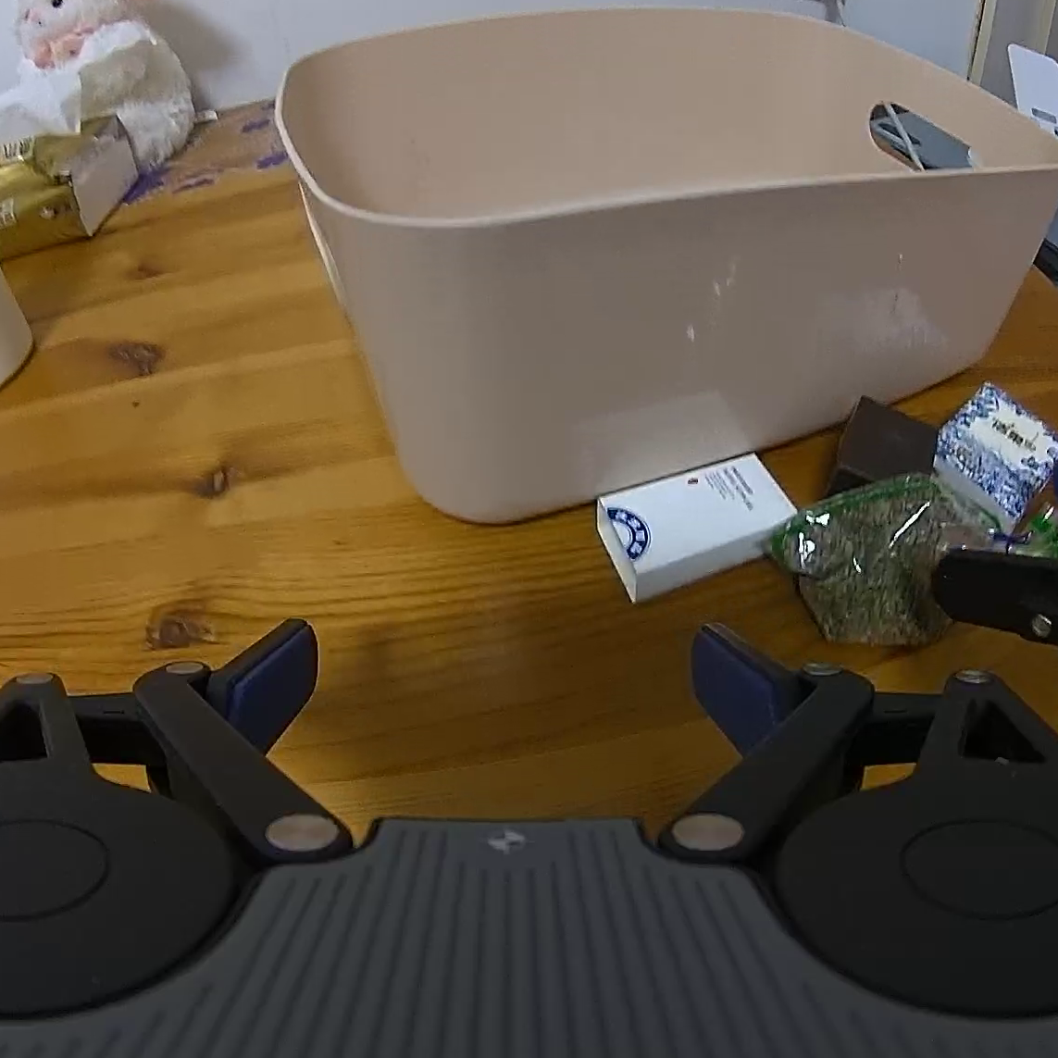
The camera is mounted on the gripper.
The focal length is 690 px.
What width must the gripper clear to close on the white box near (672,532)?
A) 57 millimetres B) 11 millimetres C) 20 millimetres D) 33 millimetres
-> D
